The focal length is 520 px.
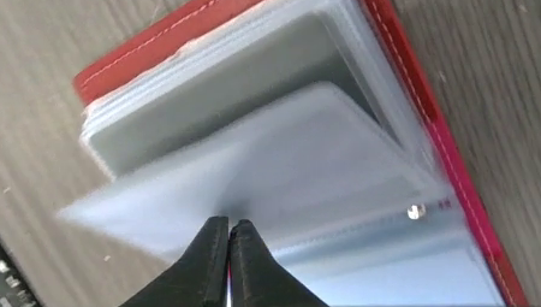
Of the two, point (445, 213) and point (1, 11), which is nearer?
point (445, 213)

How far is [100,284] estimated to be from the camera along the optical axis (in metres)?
0.221

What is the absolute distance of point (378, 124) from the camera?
13.0 centimetres

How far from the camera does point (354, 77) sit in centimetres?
12.6

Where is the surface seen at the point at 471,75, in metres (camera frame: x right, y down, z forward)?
(0.050, -0.019, 0.133)

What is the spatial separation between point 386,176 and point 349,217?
0.017 metres

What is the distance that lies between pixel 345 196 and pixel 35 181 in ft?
0.439

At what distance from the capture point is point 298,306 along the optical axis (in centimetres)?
8.3

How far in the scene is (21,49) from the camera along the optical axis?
17.9cm

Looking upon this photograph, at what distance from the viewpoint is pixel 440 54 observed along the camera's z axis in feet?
0.437

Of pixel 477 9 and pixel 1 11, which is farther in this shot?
pixel 1 11

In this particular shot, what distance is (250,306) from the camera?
0.082 meters

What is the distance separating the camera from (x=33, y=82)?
0.603 feet

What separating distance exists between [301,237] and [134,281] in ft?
0.309

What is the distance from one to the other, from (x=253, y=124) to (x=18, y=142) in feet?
0.380

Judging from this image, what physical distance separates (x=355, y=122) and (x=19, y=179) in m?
0.150

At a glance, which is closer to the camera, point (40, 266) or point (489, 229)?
point (489, 229)

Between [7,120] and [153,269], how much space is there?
82 mm

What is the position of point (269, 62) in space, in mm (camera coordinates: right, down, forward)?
(0, -23, 130)

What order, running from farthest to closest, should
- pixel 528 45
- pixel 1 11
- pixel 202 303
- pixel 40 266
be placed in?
pixel 40 266 → pixel 1 11 → pixel 528 45 → pixel 202 303

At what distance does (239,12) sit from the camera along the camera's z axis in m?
0.140

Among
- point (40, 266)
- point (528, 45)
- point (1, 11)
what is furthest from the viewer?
point (40, 266)

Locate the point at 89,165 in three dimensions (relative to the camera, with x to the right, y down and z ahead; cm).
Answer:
(-6.9, 0.5, 19.2)
